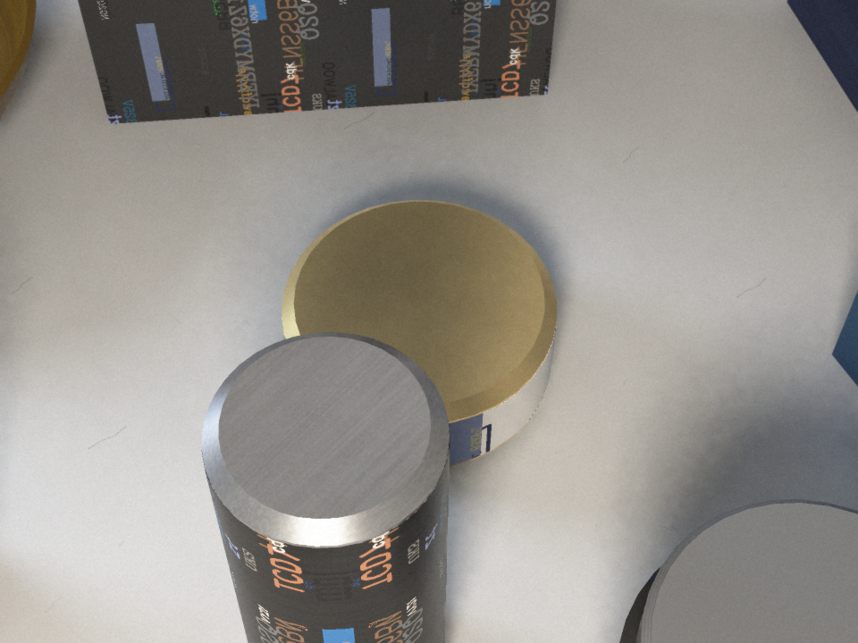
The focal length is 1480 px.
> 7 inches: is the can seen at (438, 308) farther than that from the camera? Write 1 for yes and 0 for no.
1
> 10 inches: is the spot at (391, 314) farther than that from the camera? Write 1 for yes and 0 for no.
1
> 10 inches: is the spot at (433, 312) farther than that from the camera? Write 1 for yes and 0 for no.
1
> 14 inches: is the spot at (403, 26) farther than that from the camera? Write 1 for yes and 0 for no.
1
